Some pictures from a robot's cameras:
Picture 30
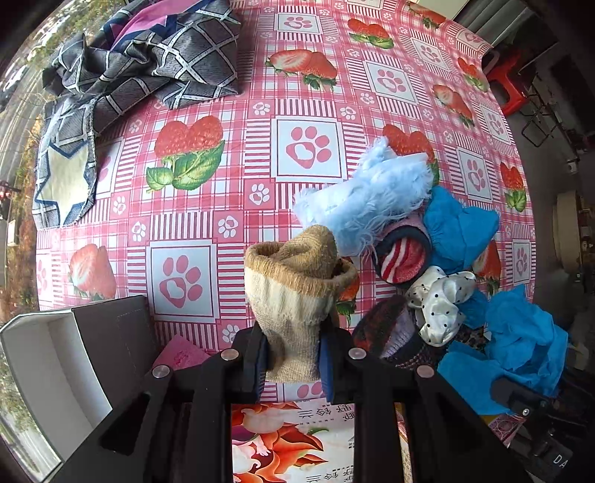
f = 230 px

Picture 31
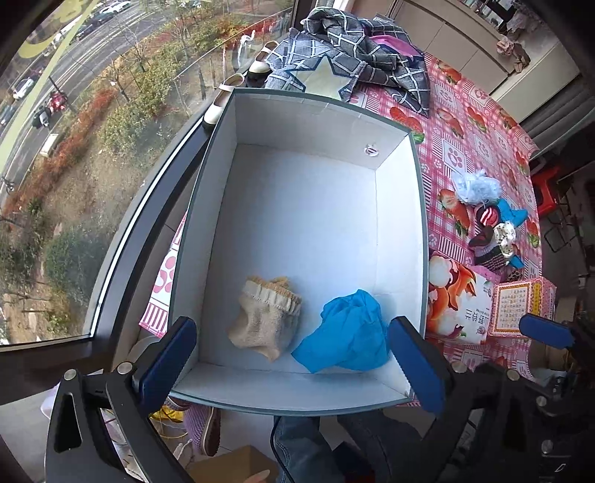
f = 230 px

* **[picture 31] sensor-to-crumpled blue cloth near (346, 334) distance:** 19.9 cm
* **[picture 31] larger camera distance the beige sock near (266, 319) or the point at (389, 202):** The point at (389, 202)
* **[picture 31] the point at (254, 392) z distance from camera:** 16.4 cm
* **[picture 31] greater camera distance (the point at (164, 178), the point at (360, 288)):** The point at (164, 178)
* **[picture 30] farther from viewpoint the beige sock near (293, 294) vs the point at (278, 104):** The point at (278, 104)
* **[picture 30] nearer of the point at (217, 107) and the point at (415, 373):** The point at (415, 373)
